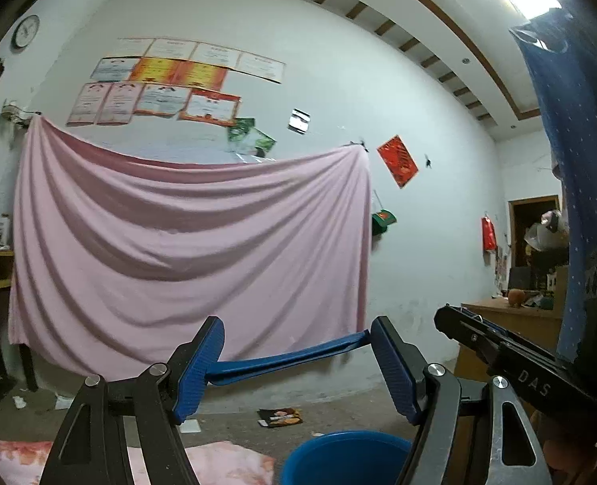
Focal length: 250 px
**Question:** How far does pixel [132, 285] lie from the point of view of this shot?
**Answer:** 31.6 in from the camera.

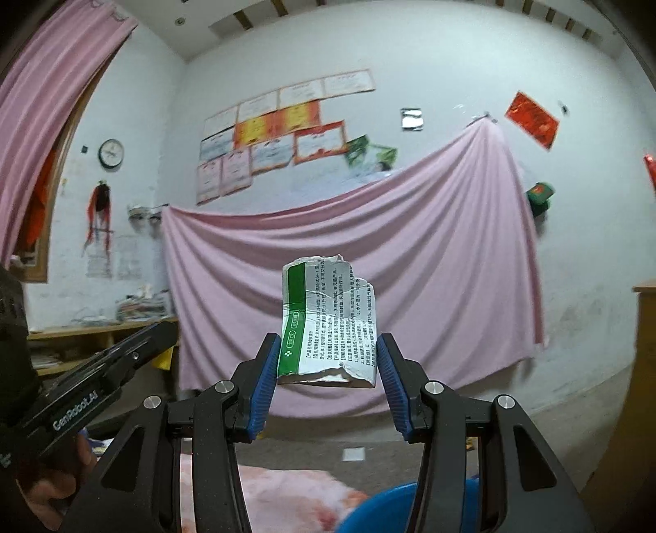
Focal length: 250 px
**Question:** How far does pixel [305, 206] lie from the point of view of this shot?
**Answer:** 42.9 in from the camera.

